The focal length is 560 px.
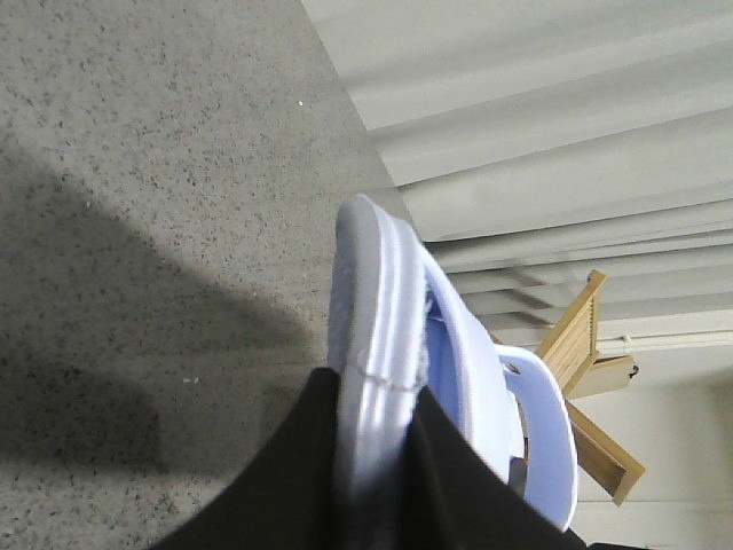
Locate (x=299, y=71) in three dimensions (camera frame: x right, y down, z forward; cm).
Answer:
(-5.8, -15.4, 48.4)

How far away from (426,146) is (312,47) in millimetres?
229

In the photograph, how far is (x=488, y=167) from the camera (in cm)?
78.5

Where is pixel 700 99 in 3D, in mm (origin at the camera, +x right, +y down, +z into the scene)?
(376, -173, 644)

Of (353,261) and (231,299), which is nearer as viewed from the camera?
(353,261)

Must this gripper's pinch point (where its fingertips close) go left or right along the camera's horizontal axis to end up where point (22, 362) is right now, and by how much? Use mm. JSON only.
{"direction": "left", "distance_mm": 122}

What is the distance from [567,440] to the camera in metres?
0.233

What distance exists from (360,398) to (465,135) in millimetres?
636

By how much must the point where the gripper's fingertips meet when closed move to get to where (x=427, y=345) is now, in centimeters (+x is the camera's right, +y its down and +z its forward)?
(1.7, -0.7, 4.3)

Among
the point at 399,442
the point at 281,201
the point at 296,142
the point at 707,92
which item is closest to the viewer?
the point at 399,442

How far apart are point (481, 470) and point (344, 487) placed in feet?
0.071

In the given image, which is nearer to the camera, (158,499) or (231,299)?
(158,499)

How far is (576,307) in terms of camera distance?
933 mm

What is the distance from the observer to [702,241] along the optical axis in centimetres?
95.6

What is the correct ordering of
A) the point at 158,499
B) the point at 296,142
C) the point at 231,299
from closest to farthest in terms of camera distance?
the point at 158,499, the point at 231,299, the point at 296,142

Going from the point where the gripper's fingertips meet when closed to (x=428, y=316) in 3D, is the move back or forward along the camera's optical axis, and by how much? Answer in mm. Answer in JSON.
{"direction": "forward", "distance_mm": 40}

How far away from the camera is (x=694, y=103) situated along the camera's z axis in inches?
25.53

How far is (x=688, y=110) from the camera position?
0.657 metres

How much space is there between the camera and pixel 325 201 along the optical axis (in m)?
0.510

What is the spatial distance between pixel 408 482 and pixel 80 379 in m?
0.181

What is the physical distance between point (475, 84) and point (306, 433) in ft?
1.849

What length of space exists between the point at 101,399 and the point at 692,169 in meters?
0.785

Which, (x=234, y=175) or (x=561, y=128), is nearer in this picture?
(x=234, y=175)

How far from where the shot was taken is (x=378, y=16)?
553mm

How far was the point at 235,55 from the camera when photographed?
37.8cm

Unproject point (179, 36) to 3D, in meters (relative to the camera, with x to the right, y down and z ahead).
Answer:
(-0.106, -0.121, 0.320)

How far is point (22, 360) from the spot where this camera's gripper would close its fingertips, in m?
0.149
